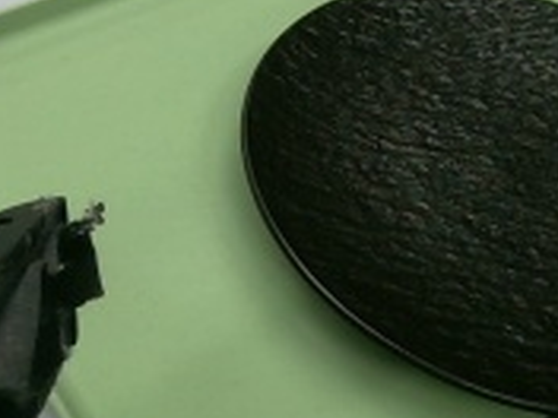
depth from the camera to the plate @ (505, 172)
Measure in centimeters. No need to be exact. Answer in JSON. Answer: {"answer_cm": 28}
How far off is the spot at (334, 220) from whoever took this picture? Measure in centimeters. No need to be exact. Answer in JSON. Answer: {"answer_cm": 25}
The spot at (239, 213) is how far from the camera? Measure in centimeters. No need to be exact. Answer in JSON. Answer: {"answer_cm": 26}
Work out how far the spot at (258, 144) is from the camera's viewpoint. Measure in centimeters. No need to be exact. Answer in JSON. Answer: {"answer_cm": 26}
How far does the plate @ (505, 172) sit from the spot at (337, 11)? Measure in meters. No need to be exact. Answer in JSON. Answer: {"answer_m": 0.10}
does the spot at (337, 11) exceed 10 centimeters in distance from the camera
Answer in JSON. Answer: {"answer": true}
